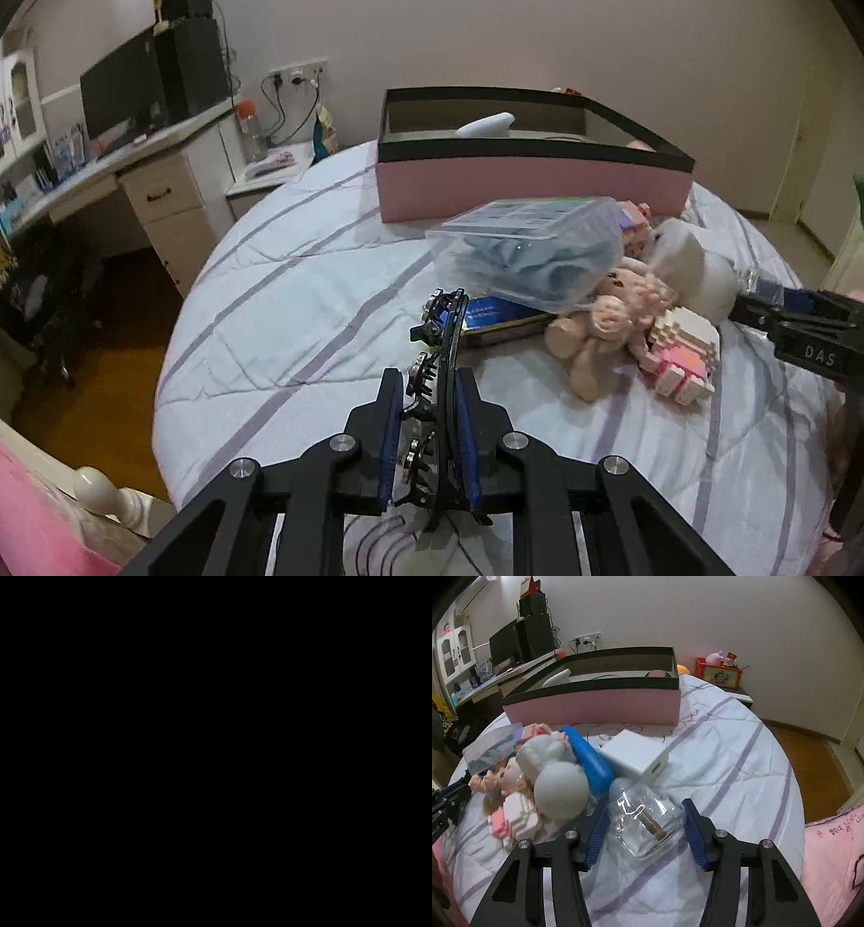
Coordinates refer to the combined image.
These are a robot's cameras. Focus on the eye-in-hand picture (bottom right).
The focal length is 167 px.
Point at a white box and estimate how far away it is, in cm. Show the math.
Position in the image: (637, 756)
Endpoints: (603, 746), (666, 765)
Apparent size = √((666 - 603)² + (765 - 746)²) = 66 px
Actual size ≈ 5.7 cm
Depth = focal length × actual size / apparent size = 167 × 5.7 / 66 = 14.4 cm
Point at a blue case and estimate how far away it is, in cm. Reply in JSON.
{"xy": [591, 759], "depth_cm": 12.1}
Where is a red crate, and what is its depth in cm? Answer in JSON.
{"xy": [721, 672], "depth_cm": 94.6}
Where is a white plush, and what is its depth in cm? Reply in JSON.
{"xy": [559, 786], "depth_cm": 9.8}
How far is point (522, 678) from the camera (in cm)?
74.0
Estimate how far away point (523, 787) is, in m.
0.111
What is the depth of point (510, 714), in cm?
20.3
